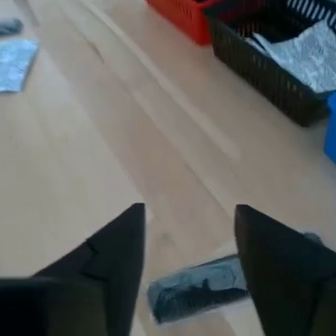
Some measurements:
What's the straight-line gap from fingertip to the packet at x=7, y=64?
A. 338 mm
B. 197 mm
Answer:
A
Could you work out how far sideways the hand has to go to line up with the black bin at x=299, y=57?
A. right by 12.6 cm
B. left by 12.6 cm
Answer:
A
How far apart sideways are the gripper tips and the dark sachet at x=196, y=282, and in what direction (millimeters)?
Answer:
Right by 11 mm.
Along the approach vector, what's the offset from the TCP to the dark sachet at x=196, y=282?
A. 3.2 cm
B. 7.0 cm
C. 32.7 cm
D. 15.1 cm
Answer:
B
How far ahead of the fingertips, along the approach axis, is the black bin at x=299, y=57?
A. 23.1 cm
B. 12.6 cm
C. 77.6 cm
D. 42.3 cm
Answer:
A
